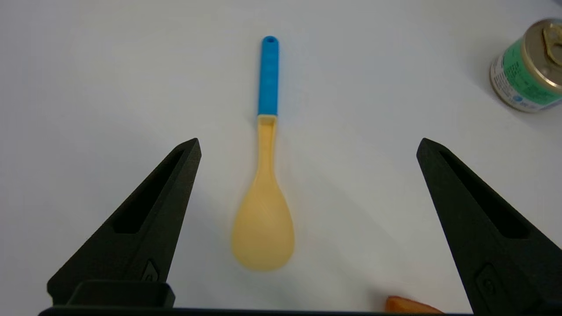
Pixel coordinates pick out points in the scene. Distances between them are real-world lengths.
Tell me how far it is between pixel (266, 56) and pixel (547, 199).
30.2 centimeters.
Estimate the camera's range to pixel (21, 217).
22.7 centimeters.
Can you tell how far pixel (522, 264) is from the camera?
7.1 centimeters.
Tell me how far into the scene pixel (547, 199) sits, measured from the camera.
26.7 centimeters.
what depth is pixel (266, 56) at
28.3 centimeters.
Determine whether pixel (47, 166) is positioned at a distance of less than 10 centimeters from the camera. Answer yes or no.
No.
